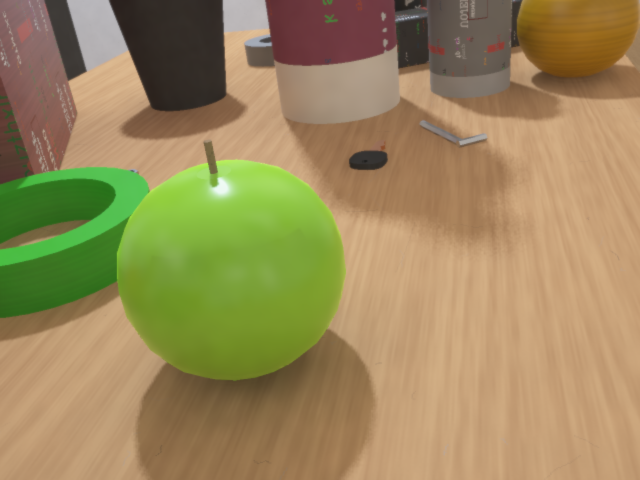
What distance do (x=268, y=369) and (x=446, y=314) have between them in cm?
7.3

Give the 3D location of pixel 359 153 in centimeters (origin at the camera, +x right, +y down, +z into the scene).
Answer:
(2.3, -5.0, 38.3)

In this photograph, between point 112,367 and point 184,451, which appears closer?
point 184,451

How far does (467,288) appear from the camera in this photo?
252mm

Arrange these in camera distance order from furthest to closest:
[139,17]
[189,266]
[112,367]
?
1. [139,17]
2. [112,367]
3. [189,266]

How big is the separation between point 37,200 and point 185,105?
20.0 cm

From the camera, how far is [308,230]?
0.636 feet

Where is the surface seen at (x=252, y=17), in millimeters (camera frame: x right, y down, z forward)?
(-330, -1088, 3213)

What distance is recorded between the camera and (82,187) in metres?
0.343

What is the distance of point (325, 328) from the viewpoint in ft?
0.690

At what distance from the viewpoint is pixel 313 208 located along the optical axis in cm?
20.1

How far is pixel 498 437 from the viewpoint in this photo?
0.184 meters

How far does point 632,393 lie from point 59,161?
37.1cm

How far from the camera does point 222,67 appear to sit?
1.742ft

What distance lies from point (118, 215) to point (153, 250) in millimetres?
115

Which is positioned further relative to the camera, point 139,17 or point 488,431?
point 139,17

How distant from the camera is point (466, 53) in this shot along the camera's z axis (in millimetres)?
451

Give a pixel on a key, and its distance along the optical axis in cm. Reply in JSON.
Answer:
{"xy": [370, 158], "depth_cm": 37.4}
